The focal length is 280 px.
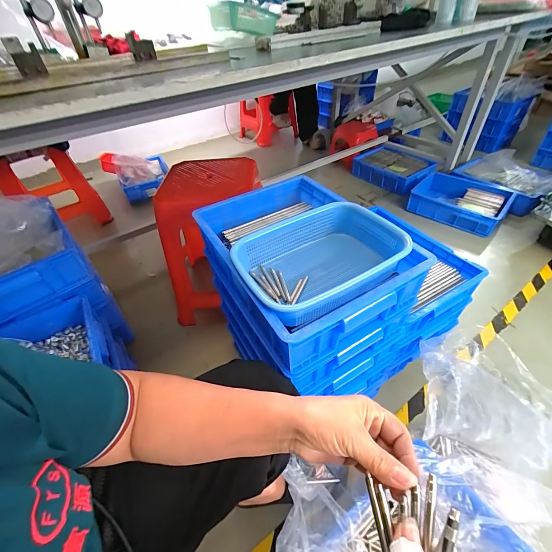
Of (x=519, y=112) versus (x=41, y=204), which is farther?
(x=519, y=112)

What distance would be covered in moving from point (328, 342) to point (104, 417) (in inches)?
12.71

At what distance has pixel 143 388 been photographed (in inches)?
13.09

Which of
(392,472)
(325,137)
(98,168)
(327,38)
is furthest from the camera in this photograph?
(325,137)

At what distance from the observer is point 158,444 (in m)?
0.307

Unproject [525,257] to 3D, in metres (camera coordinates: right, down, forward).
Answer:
(1.047, -0.079, 1.180)

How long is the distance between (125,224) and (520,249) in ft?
6.476

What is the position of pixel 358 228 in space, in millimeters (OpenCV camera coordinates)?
(168, -97, 572)

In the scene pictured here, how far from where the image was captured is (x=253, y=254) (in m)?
0.542

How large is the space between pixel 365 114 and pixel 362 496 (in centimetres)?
217.6

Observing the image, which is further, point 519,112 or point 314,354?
point 519,112

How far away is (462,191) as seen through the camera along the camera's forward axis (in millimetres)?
1496

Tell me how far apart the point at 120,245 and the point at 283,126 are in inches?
60.98

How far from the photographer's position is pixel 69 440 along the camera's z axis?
244 mm

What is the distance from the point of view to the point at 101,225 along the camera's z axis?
4.675 feet

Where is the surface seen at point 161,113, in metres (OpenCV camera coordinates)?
(-0.251, -0.356, 0.617)

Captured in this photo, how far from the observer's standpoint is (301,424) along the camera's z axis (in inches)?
10.61

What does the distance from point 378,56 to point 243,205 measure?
62.3 centimetres

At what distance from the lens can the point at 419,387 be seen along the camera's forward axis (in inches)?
31.69

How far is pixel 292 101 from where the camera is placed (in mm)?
2190

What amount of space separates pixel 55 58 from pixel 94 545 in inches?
32.31

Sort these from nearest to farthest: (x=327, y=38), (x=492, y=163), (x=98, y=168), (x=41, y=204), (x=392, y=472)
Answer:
(x=392, y=472)
(x=41, y=204)
(x=327, y=38)
(x=492, y=163)
(x=98, y=168)

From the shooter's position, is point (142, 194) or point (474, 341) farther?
point (142, 194)
